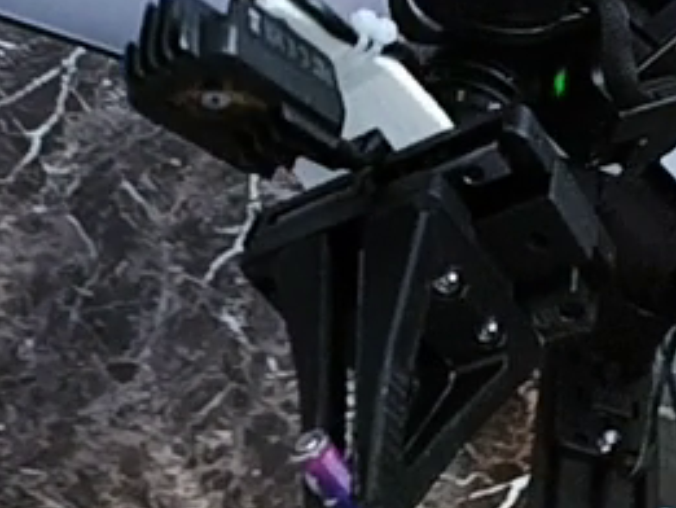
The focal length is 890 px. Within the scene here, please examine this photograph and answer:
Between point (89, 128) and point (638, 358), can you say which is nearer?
point (638, 358)

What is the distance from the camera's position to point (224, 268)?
22.33 inches

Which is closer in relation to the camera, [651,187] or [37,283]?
[651,187]

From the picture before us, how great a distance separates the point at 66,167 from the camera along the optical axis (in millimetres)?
595

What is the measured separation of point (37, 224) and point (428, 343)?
37.9cm

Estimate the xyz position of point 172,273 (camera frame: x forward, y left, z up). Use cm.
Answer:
(55.3, 10.4, -1.3)

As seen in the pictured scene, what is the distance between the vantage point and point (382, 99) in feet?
0.776

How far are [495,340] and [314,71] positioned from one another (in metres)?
0.088

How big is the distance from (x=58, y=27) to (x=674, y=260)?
59.5 centimetres

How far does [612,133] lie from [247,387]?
0.268 meters

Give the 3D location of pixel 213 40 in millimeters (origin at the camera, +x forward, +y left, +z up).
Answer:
(194, 28, 48)

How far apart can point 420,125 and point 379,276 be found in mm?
47

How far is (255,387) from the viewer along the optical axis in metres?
0.506

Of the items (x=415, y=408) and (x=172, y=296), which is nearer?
(x=415, y=408)

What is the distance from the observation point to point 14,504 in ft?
1.347

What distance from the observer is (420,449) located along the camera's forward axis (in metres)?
0.218

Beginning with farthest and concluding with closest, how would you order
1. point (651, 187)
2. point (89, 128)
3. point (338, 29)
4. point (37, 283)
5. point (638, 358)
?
point (89, 128) → point (638, 358) → point (37, 283) → point (651, 187) → point (338, 29)

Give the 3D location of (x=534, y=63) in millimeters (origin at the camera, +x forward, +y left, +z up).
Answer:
(304, -70, 65)

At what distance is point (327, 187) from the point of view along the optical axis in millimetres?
252

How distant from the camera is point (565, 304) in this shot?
0.252 metres

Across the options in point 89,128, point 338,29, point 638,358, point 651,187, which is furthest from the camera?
point 89,128

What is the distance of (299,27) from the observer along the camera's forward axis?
21.9cm

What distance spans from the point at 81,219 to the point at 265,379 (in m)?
0.166
